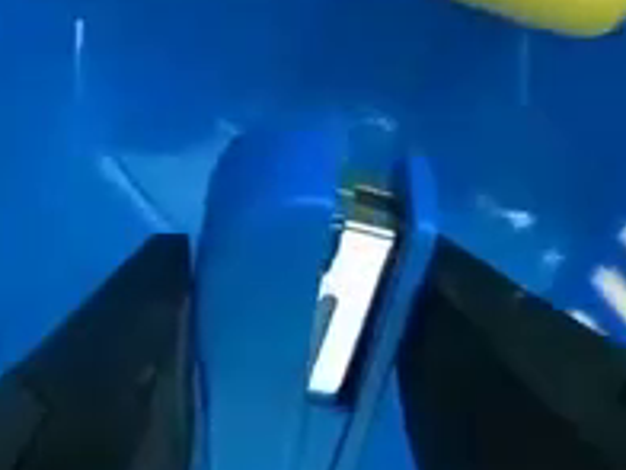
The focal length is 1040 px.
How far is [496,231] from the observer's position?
0.14 metres

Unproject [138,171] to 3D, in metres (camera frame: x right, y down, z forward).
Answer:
(-0.023, -0.009, 0.138)

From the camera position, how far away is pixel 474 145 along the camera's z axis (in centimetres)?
13.9

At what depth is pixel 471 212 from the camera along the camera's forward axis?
143 millimetres

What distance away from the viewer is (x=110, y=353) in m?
0.08

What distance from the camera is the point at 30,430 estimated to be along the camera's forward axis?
67 millimetres

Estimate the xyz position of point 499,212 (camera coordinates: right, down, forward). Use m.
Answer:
(0.025, -0.003, 0.143)

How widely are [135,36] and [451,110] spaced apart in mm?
42

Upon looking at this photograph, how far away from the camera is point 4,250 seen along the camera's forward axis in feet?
0.47

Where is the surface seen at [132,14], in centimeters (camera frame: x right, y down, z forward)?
(-2.3, -2.8, 12.8)

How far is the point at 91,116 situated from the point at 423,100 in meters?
0.04

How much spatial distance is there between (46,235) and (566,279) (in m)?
0.07

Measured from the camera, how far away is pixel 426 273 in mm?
98

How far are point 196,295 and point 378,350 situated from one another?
19 mm

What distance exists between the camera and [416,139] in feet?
0.45

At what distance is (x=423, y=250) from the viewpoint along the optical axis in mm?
98
